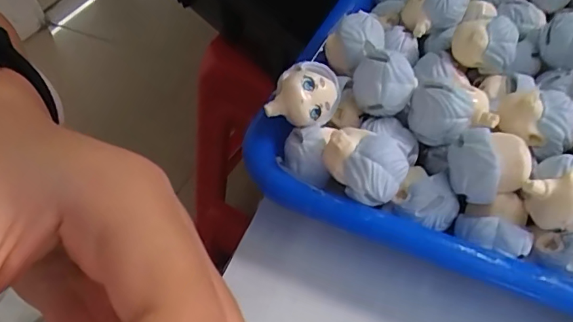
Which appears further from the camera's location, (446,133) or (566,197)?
(446,133)

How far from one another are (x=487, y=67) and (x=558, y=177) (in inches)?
2.83

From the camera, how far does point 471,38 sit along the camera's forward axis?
7.53 inches

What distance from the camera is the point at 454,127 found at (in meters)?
0.164

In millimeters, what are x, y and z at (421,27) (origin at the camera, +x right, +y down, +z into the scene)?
(61, -61, 214)

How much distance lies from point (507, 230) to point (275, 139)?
0.277ft

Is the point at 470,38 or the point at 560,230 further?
the point at 470,38

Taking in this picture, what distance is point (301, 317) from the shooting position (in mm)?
161

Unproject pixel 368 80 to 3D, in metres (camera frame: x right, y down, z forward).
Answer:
(0.030, -0.030, 0.175)

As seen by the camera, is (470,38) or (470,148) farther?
(470,38)

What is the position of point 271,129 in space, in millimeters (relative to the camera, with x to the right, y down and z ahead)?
(-5, -12, 175)

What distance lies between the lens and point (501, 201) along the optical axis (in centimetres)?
15.8

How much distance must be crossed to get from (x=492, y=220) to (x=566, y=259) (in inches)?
0.97

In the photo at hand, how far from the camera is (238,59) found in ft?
2.182

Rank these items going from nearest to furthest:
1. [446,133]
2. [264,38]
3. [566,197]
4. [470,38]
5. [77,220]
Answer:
[77,220] < [566,197] < [446,133] < [470,38] < [264,38]

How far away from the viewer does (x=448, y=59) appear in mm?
207

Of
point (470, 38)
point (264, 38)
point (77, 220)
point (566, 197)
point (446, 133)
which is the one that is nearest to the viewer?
point (77, 220)

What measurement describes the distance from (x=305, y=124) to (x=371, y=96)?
28mm

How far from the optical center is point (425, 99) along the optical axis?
0.169 m

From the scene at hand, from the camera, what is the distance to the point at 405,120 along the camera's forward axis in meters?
0.177

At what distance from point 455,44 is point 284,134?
9.0cm

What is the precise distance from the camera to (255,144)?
17.5 centimetres
